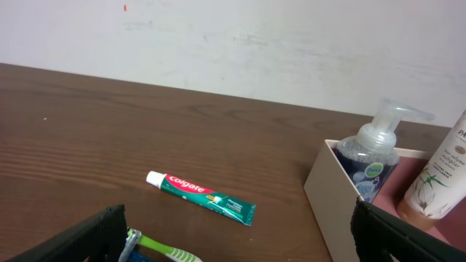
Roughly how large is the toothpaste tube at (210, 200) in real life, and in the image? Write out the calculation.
Actual size: about 14.5 cm
Edge pixels: (146, 178), (252, 215)
Size in the image = sqrt((252 - 146)^2 + (215 - 178)^2) = 112 px
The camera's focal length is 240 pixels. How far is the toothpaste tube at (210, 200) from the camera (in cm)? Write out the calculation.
Depth = focal length * actual size / size in the image = 240 * 14.5 / 112 = 31.1 cm
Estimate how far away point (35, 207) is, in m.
0.26
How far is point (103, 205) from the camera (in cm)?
27.6
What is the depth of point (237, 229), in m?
0.28
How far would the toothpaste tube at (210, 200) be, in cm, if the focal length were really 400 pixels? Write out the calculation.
Depth = focal length * actual size / size in the image = 400 * 14.5 / 112 = 51.8 cm
